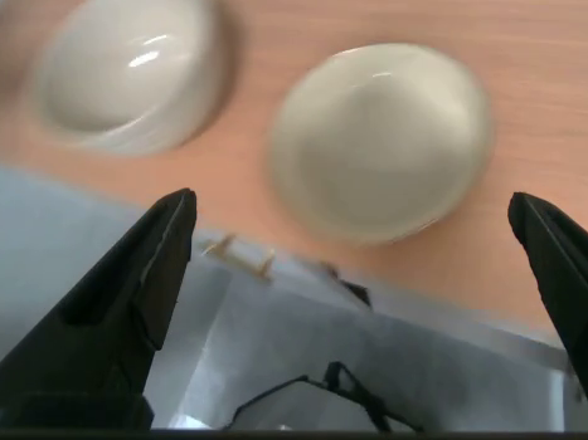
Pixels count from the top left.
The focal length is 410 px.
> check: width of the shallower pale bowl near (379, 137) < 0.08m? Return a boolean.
False
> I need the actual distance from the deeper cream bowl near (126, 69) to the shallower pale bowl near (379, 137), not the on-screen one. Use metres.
0.249m.
